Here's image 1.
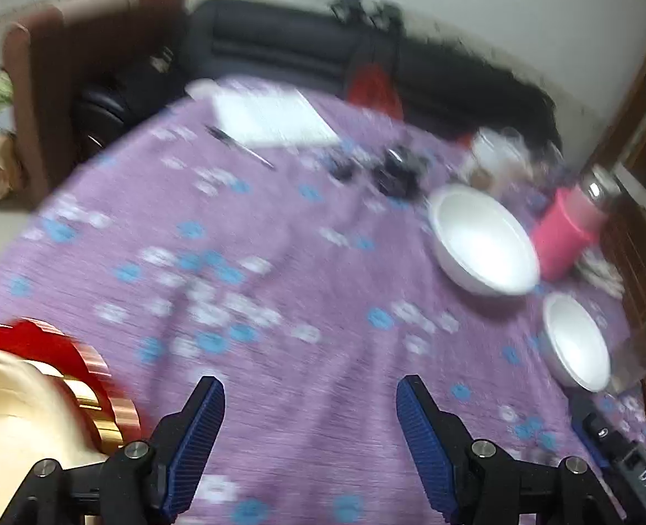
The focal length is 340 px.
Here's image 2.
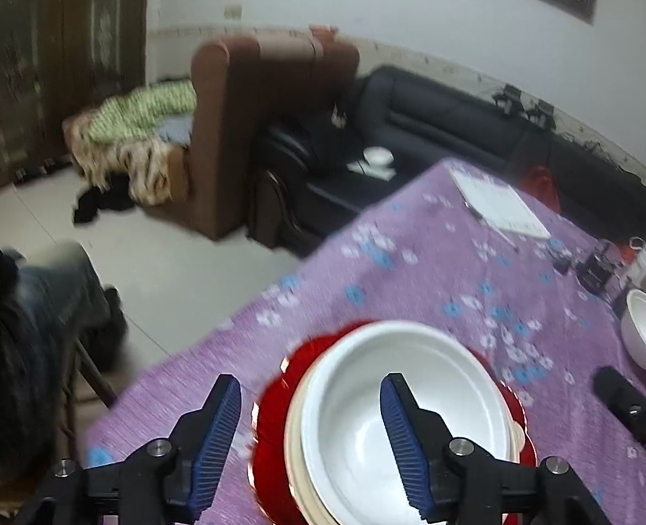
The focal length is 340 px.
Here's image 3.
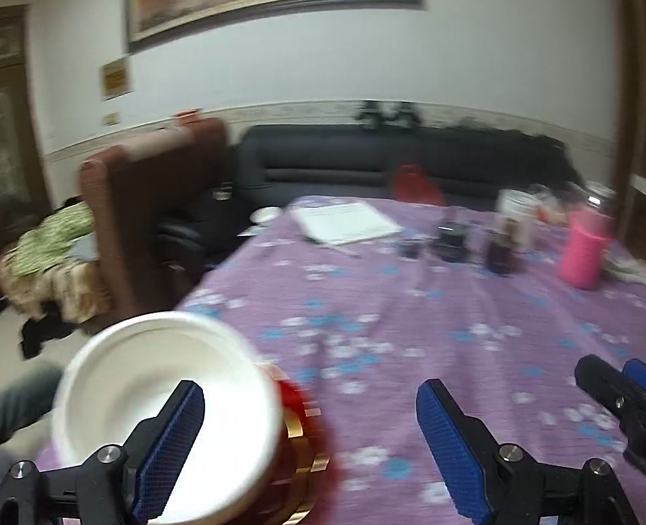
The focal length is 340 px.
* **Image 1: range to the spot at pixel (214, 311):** 26.8 centimeters.
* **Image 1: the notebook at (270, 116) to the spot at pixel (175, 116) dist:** 15.3 centimeters.
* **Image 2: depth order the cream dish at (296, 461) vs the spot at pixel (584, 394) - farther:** The spot at pixel (584, 394).
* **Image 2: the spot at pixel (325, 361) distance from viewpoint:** 16.1 centimeters.
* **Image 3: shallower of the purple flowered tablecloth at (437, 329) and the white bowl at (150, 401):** The white bowl.
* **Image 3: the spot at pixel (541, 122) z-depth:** 144.1 centimeters.
